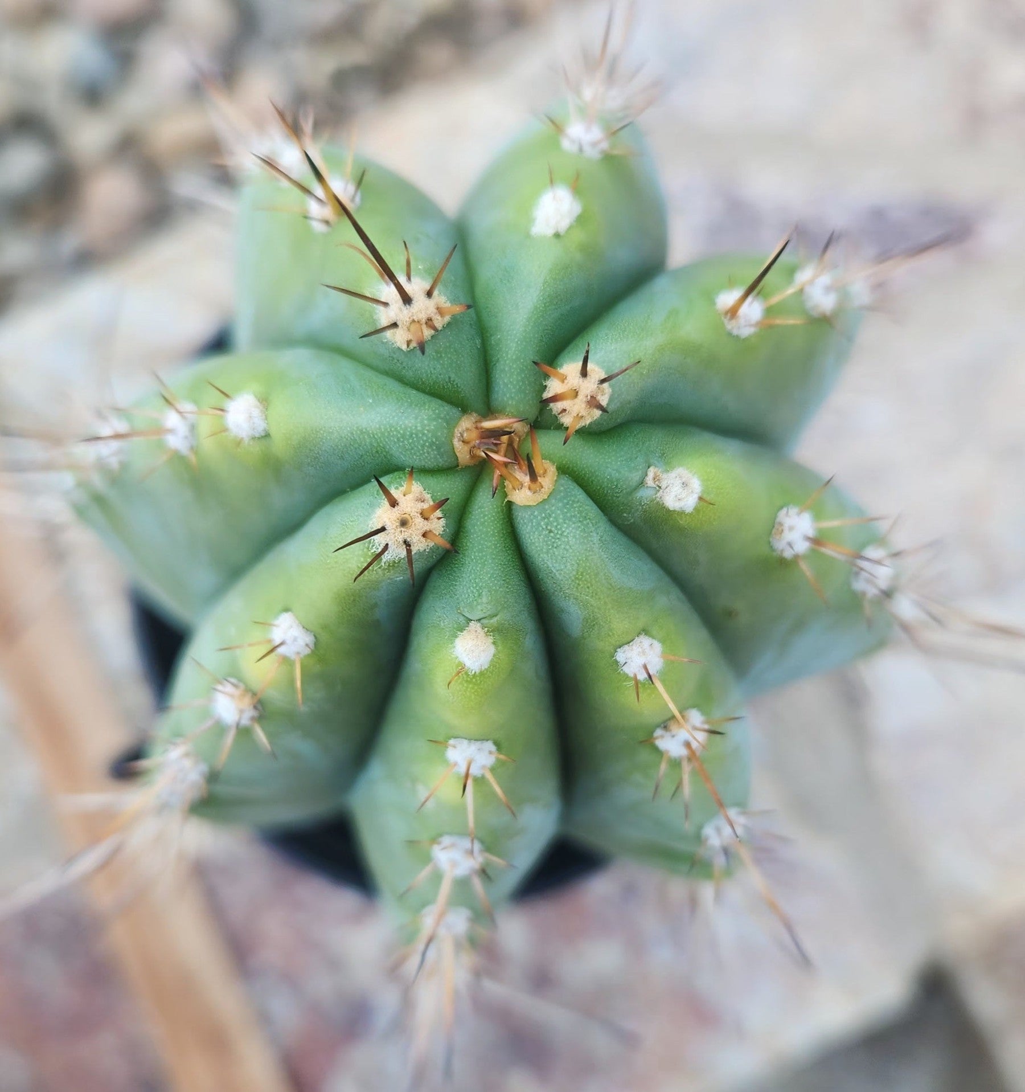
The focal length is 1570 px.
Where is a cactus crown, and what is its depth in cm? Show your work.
Position in the image: (459, 565)
Edges: (367, 861), (642, 94)
Span in pixels = sqrt((642 - 367)^2 + (861 - 94)^2) = 815 px
Physical span: about 8.5 cm
Depth = focal length * physical span / span in pixels = 1570 * 8.5 / 815 = 16.4 cm
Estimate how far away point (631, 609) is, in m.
0.158
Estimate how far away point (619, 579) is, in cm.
15.8
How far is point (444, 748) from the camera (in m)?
0.159
